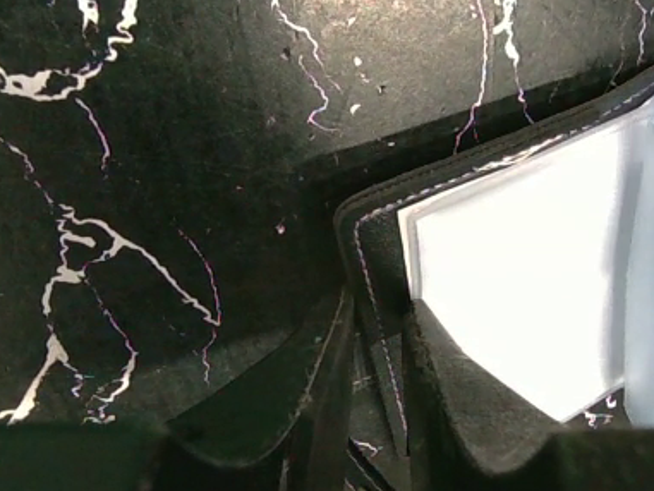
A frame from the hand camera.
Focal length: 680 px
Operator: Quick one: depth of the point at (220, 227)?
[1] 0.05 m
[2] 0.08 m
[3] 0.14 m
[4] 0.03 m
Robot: 3
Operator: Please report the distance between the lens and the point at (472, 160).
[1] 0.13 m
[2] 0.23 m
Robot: 1
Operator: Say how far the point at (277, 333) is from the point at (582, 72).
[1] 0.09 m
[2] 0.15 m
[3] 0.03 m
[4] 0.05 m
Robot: 1
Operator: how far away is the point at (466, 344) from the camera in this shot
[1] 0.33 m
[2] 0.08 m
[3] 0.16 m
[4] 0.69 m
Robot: 3
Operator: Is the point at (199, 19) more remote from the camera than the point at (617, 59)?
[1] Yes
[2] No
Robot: 2
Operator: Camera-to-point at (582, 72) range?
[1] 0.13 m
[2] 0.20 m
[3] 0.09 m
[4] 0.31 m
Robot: 1
